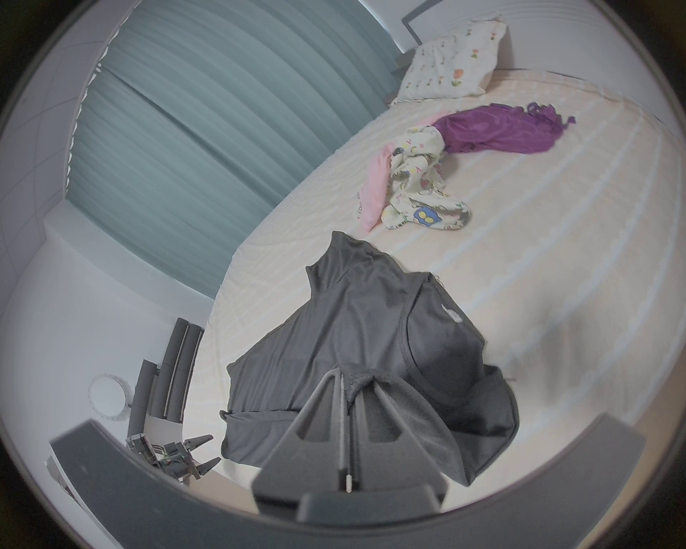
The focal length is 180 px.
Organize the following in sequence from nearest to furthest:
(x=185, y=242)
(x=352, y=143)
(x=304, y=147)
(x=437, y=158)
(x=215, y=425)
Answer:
(x=437, y=158), (x=215, y=425), (x=352, y=143), (x=304, y=147), (x=185, y=242)

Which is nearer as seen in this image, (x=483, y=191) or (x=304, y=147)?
(x=483, y=191)

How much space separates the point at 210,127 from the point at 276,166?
2.046ft

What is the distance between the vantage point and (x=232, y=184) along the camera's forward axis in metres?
1.338

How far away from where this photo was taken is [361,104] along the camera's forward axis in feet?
3.514

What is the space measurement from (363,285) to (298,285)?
223 mm

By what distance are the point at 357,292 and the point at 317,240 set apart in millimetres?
268

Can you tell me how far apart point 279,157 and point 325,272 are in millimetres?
1338

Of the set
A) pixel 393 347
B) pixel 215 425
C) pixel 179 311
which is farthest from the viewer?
pixel 179 311

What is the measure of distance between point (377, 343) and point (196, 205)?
6.418ft

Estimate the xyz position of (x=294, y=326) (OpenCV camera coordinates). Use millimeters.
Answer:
(-105, 112, 388)

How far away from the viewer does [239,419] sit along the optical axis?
0.338 meters

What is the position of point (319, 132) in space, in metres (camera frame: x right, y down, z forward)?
(-0.177, -1.078, 1.179)

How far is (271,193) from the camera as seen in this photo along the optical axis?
1.464 metres

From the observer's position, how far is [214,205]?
1426 mm

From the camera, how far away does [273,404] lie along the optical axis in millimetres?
309

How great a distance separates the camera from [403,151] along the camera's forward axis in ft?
0.935

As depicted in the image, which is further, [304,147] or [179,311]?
[179,311]

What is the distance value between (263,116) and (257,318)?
1.409m

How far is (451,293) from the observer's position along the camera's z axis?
0.225 meters

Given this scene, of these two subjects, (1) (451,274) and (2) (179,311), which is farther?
(2) (179,311)

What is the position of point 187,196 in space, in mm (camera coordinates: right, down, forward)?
(-1419, -717, 1298)

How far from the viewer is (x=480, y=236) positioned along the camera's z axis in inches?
9.04
